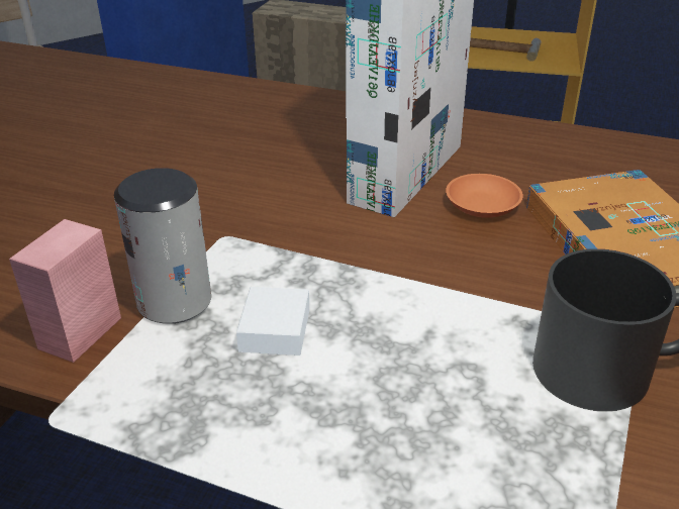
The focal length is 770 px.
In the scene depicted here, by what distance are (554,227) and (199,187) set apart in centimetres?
38.5

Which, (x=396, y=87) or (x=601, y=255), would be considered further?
(x=396, y=87)

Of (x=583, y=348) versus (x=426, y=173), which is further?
(x=426, y=173)

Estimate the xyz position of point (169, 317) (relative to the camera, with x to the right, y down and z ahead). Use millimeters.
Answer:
(-146, 54, 665)

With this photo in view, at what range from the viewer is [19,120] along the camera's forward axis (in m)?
1.006

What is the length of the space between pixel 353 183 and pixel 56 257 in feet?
1.074

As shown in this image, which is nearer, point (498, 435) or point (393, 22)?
point (498, 435)

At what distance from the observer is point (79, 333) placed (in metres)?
0.635

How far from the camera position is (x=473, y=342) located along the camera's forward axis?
0.651 meters

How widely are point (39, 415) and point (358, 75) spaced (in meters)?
0.414

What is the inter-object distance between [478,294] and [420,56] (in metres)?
0.238

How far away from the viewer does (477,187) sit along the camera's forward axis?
847 mm

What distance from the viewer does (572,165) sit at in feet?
2.953

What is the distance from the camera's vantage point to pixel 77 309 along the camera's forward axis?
24.60 inches

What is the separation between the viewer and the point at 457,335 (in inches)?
25.94

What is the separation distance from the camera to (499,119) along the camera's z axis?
39.32 inches

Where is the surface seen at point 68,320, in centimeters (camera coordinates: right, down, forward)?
(-21.5, 5.3, 61.8)
